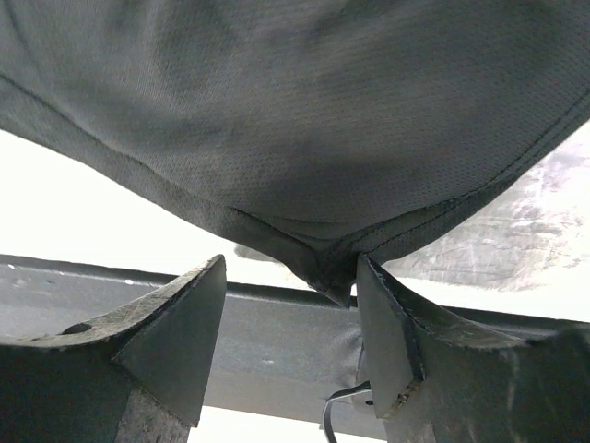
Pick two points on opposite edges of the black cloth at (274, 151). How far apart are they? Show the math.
Actual size ≈ 17.2 cm
Edges: (58, 151), (548, 151)
Size in the image = 548 - 58 = 490 px
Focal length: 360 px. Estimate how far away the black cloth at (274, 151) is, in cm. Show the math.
Depth = focal length * actual size / size in the image = 360 * 17.2 / 490 = 12.6 cm
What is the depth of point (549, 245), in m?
0.132
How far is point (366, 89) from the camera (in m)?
0.108
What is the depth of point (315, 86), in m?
0.110
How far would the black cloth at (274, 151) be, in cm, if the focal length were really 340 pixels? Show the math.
Depth = focal length * actual size / size in the image = 340 * 17.2 / 490 = 11.9 cm
